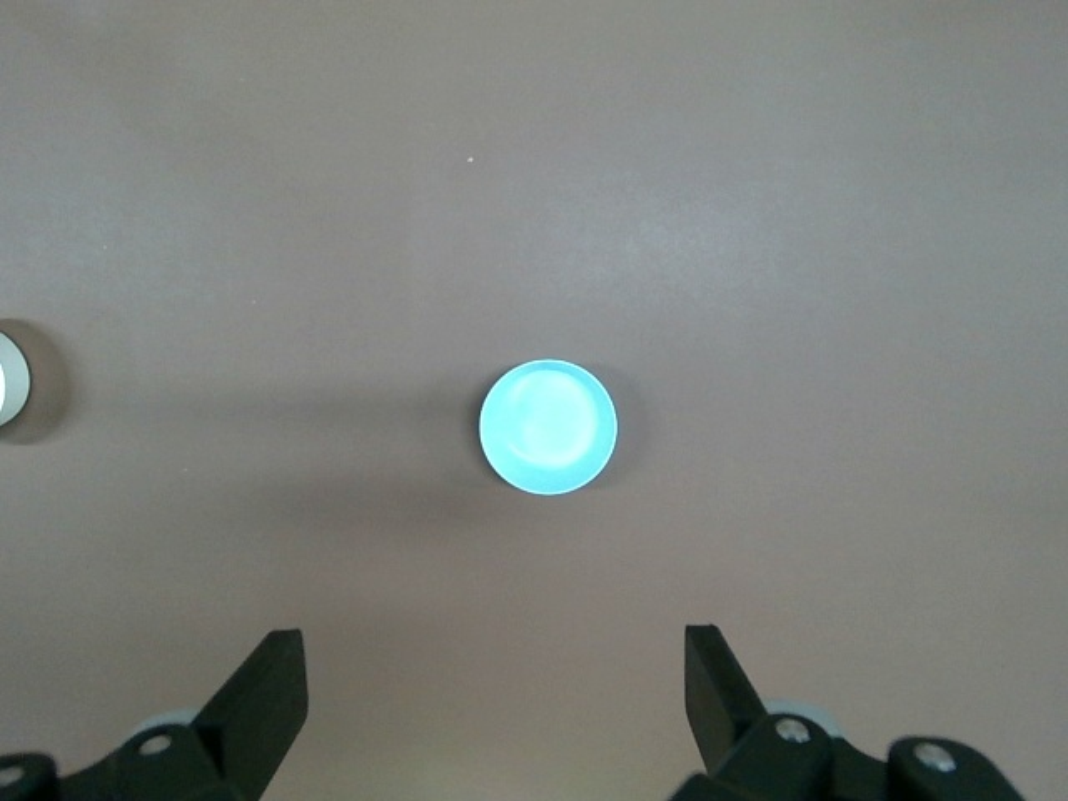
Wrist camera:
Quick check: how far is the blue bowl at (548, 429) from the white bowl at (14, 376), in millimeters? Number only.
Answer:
481
